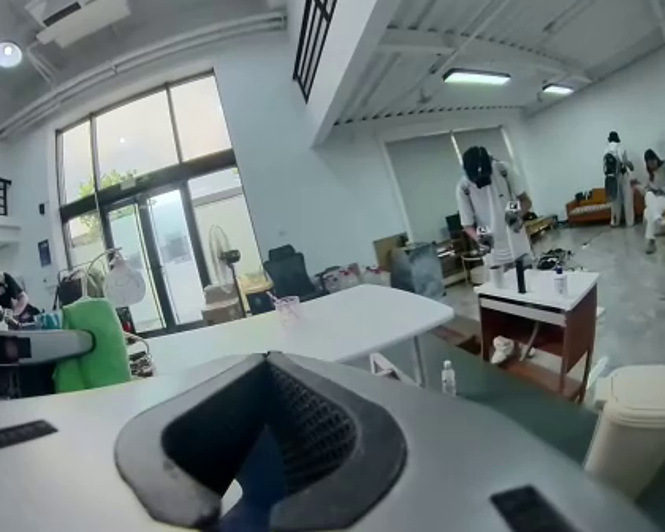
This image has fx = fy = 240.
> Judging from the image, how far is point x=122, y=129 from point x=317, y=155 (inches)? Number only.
139.2
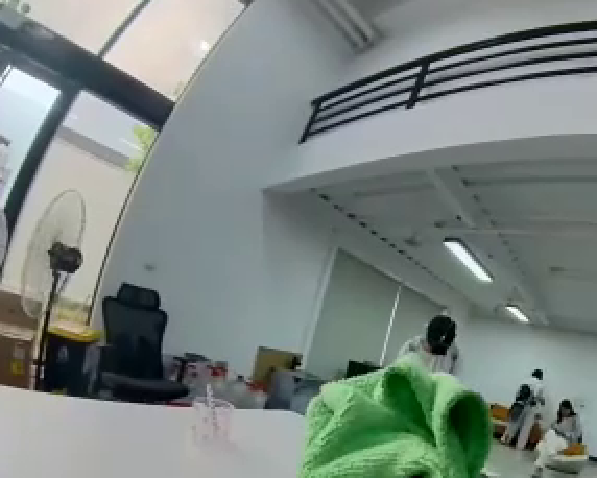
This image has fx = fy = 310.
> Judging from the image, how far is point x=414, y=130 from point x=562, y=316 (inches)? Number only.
163.0
